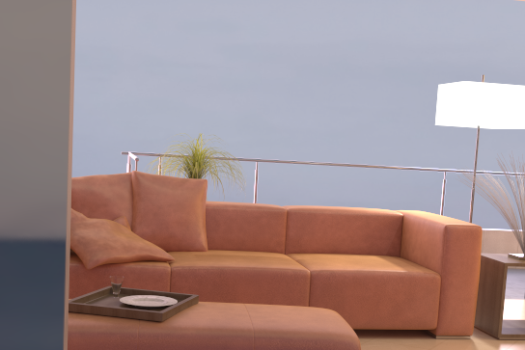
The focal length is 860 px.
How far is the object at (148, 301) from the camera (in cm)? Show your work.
Opposite edges: (119, 300), (177, 301)
Actual size ≈ 24.3 cm
Size in the image = √((177 - 119)² + (301 - 300)²) = 58 px
Distance = focal length × actual size / size in the image = 860 × 24.3 / 58 = 360.3 cm
